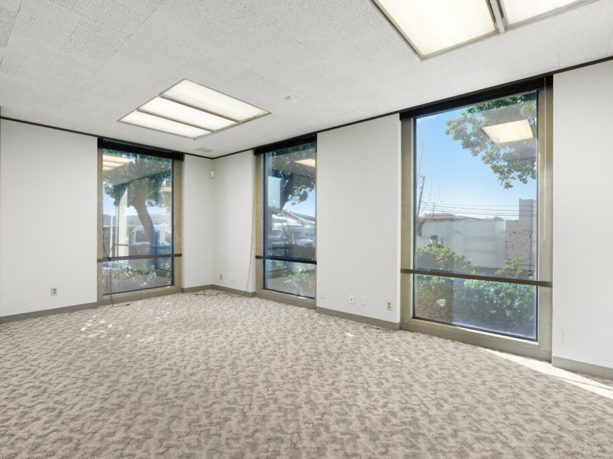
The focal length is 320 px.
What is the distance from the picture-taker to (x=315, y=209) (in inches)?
210

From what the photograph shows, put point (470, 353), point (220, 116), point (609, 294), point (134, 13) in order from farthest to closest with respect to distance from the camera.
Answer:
point (220, 116)
point (470, 353)
point (609, 294)
point (134, 13)

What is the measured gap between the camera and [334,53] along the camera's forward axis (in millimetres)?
2896

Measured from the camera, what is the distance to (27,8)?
2231 millimetres

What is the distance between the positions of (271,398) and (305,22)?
2984mm

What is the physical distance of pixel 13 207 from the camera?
4434 millimetres

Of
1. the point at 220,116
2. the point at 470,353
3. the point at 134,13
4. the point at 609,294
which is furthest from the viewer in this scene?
the point at 220,116

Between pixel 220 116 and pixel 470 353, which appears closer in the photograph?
pixel 470 353

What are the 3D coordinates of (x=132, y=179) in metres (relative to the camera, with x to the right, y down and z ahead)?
(-3.34, -0.96, 5.94)

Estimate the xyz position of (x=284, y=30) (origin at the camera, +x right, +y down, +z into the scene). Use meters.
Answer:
(-0.18, -1.61, 2.55)

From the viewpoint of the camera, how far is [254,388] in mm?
2706

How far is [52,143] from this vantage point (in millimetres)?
4827

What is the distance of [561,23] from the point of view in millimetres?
2528

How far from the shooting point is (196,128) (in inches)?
195

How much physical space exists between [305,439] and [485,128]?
3831 millimetres

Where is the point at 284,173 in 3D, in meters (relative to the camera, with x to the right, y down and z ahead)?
(-0.43, -1.08, 6.05)

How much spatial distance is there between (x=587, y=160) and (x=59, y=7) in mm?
4646

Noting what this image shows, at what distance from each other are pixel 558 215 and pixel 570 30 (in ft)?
5.36

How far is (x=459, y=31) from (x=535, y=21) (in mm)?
523

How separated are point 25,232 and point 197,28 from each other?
4213 mm

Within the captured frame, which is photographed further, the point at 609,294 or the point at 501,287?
the point at 501,287

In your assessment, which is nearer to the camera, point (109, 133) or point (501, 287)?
point (501, 287)

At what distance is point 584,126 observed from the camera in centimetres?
314
